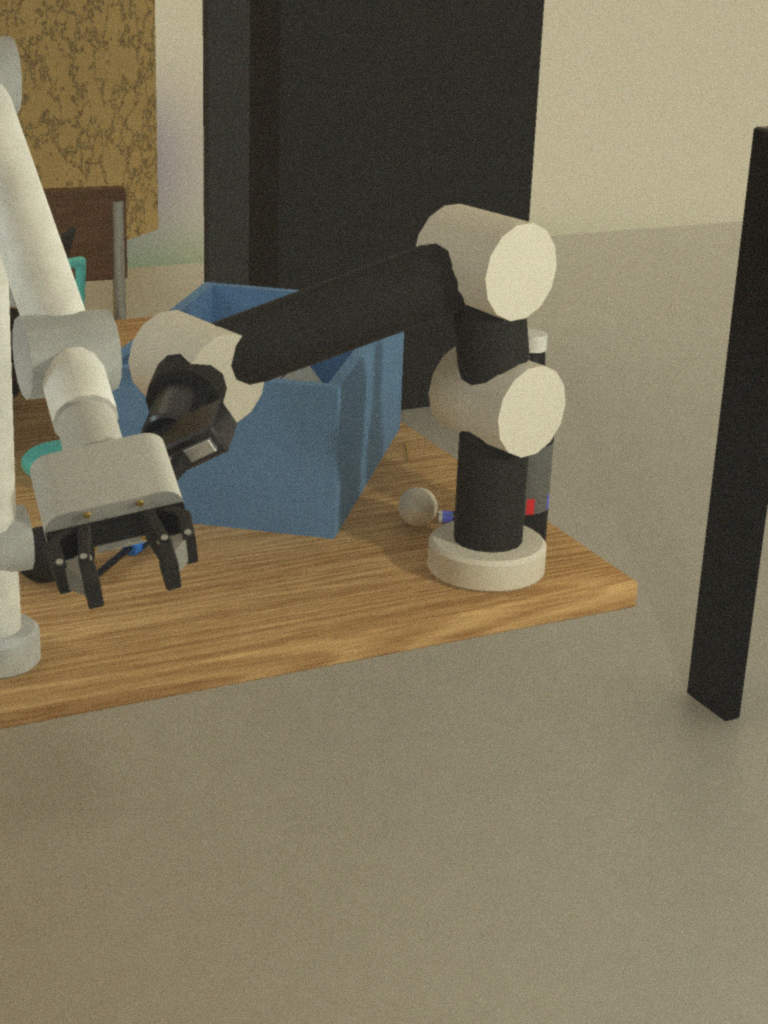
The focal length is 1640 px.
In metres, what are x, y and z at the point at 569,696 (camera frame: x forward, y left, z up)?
(3.294, -0.372, -0.370)

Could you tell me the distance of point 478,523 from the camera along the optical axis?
5.420 feet

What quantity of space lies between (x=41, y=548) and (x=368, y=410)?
44.9 cm

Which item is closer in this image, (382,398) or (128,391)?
(128,391)

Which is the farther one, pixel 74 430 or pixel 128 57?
pixel 128 57

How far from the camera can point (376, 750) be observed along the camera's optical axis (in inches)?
120.88

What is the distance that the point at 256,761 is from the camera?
301.8 centimetres

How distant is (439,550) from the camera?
1667 mm

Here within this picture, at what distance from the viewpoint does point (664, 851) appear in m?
2.79

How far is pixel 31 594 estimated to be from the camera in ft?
5.29

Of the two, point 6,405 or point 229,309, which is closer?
point 6,405

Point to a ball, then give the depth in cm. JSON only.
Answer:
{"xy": [418, 506], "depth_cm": 178.5}

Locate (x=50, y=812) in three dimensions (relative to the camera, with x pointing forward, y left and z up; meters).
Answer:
(2.837, 0.576, -0.519)

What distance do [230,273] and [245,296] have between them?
7.619 feet

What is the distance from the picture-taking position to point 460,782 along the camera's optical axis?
297.6 centimetres

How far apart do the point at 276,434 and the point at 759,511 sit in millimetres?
1551

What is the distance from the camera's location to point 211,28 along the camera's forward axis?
4102 millimetres

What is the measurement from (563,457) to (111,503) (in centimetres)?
362.2
